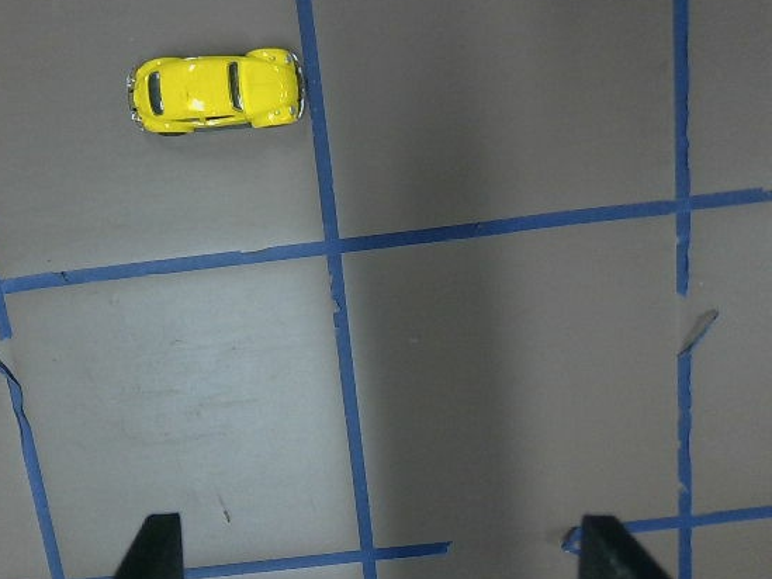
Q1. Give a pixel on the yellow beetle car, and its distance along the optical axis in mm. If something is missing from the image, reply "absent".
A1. column 214, row 92, 408 millimetres

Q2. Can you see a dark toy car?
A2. No

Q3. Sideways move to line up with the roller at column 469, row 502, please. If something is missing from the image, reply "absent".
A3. absent

